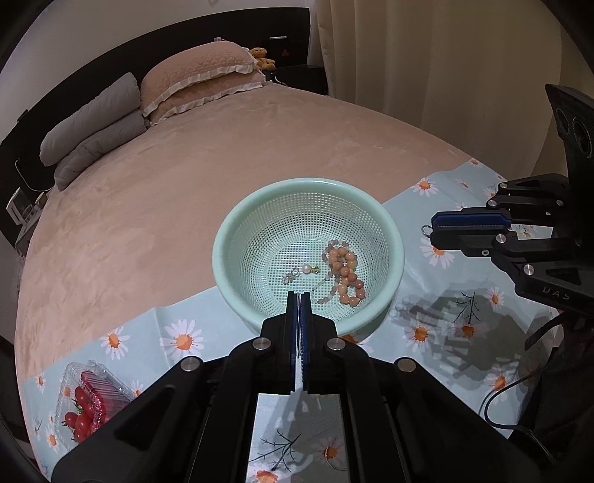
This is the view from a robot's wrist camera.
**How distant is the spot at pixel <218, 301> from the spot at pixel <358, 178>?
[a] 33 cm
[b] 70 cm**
a

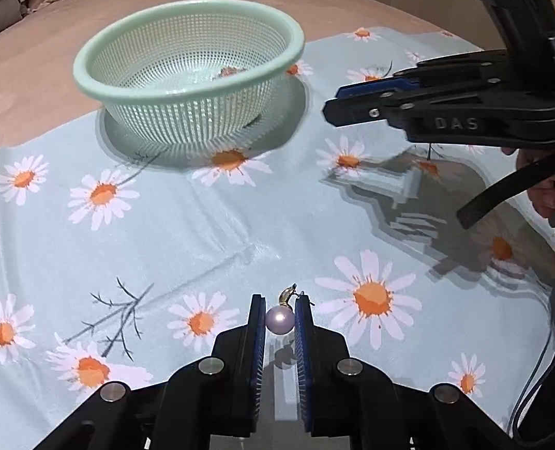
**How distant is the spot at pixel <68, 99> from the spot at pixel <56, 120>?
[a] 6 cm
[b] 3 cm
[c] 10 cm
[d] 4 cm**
d

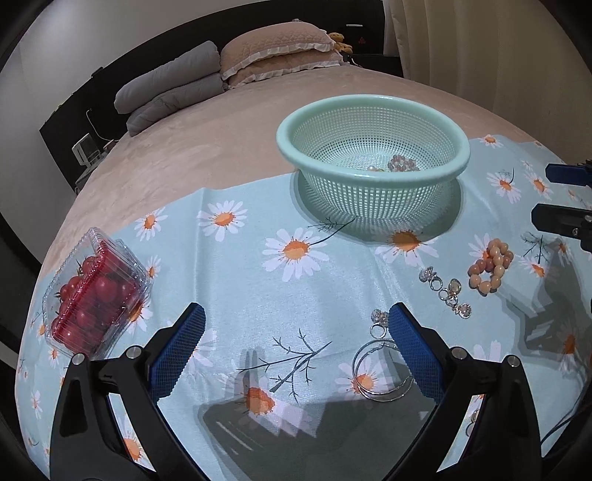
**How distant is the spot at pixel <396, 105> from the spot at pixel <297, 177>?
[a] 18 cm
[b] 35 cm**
a

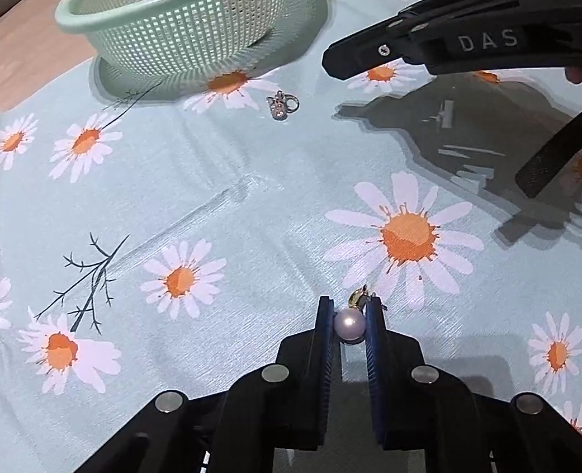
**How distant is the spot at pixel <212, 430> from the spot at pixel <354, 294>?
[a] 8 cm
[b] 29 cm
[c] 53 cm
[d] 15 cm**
a

